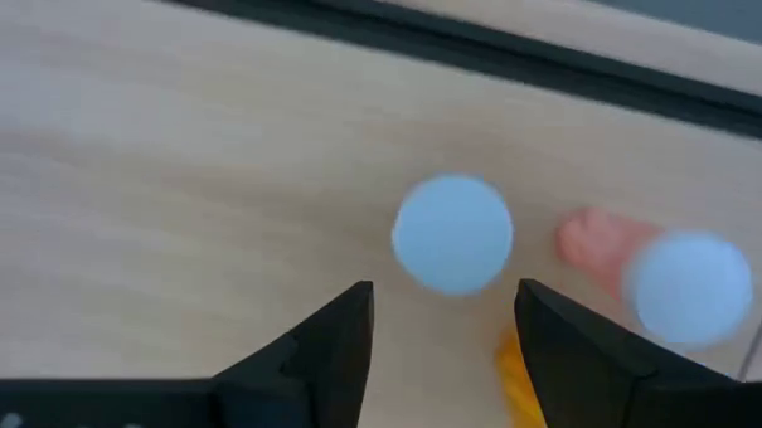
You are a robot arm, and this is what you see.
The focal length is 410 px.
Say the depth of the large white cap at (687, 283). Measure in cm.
The depth is 9 cm.
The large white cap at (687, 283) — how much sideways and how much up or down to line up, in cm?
Correction is 6 cm right and 1 cm up.
